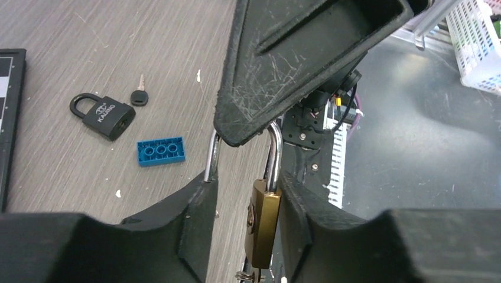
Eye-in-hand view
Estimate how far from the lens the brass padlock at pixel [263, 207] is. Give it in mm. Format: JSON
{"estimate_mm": 105}
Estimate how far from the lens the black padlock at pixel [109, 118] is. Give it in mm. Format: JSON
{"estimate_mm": 361}
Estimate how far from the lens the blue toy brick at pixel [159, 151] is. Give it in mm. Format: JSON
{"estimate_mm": 370}
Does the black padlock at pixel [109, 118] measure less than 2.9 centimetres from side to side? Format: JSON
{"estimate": false}
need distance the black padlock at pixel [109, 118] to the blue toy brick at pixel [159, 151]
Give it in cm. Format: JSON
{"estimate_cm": 8.5}
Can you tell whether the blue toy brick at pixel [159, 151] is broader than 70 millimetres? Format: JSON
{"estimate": false}
